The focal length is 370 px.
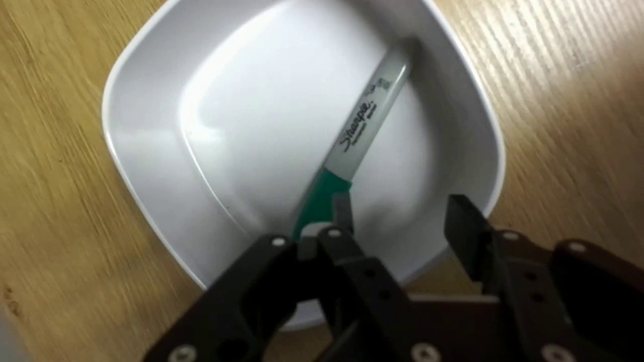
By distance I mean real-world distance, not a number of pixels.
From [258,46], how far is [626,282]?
21.3 centimetres

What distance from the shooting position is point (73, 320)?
0.286 m

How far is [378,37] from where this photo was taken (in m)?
0.221

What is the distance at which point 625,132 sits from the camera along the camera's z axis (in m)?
0.213

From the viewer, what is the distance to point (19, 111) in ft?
0.862

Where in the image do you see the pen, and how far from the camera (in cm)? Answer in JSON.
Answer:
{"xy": [359, 128], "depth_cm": 22.1}

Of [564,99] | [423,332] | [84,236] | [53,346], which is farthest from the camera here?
[53,346]

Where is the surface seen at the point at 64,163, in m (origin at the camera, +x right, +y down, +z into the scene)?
(-0.186, -0.014, 0.265)

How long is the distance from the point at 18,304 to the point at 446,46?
364 mm

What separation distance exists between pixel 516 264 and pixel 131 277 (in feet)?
0.870

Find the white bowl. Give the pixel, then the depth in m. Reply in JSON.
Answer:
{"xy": [251, 115], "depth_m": 0.241}

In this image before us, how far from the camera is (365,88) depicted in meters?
0.227

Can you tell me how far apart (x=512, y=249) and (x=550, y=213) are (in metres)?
0.140

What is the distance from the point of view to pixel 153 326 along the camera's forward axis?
10.89 inches

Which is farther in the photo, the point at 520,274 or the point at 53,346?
the point at 53,346

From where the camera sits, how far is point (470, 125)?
212 mm

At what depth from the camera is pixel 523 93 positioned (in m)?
0.217

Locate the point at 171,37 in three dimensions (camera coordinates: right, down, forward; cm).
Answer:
(-8.7, -8.2, 21.0)

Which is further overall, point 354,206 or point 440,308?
point 354,206
